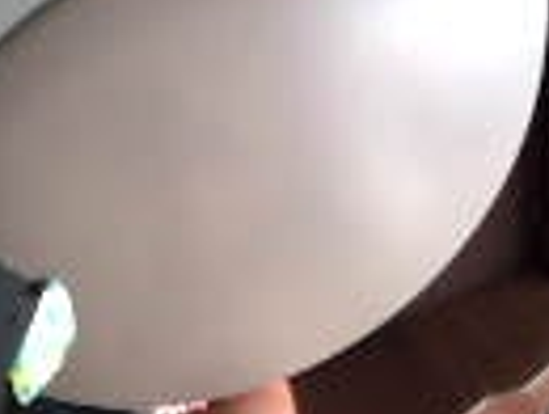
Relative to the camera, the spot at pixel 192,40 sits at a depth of 25.3 centimeters.
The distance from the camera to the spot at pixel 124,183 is 27.0 centimeters.
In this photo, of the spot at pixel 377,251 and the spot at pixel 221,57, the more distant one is the spot at pixel 377,251.
